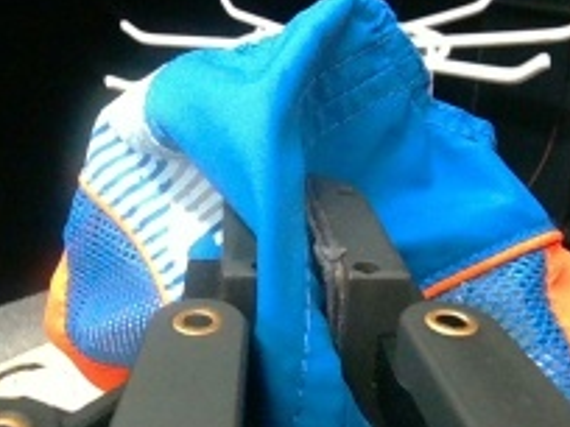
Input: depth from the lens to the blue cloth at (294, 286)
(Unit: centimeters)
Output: 8.3cm
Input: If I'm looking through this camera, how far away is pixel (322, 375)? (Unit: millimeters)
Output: 79mm
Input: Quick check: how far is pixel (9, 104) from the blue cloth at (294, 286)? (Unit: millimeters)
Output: 1398mm
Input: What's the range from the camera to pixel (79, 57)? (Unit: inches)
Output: 53.0in
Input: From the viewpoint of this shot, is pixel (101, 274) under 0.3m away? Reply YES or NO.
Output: YES
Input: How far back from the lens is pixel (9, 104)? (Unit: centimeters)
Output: 130.9cm
